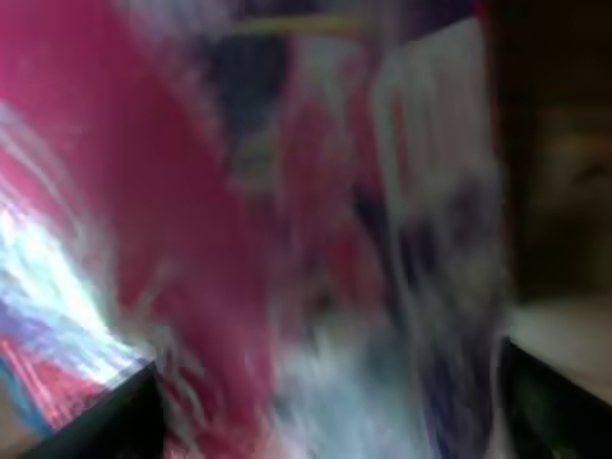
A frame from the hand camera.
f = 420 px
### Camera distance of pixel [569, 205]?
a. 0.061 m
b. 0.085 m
b.

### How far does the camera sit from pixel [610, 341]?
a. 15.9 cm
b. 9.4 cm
b.

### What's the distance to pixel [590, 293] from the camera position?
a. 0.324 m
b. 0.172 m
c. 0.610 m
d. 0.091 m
d.

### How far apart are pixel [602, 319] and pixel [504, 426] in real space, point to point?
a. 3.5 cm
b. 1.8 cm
a.

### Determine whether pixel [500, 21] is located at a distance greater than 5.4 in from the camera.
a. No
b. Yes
a.

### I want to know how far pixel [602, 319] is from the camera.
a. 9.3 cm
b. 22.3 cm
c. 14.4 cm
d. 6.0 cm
a.

